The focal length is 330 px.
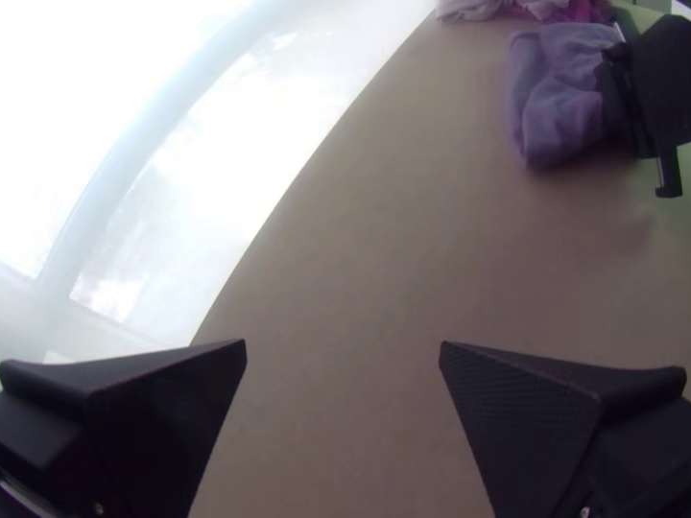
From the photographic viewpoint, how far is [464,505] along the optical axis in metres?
0.176

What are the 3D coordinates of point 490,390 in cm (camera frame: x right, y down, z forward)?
(3.8, 3.4, 7.5)

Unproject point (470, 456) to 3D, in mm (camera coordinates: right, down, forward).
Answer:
(90, 140, 195)

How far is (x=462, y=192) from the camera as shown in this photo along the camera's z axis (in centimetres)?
30.3

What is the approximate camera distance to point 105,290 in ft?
1.342

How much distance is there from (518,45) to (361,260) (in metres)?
0.335

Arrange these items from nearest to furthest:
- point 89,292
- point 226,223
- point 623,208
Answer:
point 623,208, point 89,292, point 226,223

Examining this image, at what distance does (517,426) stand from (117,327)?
55.7cm

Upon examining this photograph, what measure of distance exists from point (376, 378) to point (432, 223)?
0.149m

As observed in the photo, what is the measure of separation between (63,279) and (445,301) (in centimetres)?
50.1

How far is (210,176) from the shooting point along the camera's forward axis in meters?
0.492

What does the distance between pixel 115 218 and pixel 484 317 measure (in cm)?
48.2

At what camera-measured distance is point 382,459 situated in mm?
223

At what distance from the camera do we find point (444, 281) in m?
0.271

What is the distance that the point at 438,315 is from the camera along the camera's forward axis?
0.853 feet

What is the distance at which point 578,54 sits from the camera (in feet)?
0.830

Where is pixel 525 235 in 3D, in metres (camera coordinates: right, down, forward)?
(0.153, -0.021, 0.253)

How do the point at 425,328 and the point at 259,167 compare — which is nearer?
the point at 425,328

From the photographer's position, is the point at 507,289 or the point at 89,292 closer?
the point at 507,289

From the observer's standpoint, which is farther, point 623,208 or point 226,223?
point 226,223

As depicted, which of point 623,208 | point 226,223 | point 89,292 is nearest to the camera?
point 623,208

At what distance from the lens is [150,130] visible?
39.7 cm

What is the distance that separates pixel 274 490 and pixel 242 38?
0.619m
